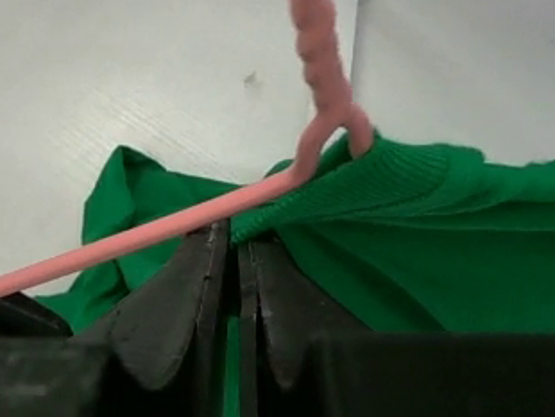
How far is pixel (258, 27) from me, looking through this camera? 0.572 m.
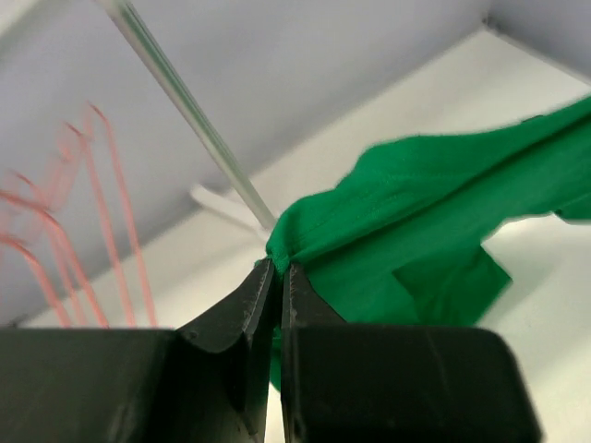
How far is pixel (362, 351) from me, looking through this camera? 0.032 m.
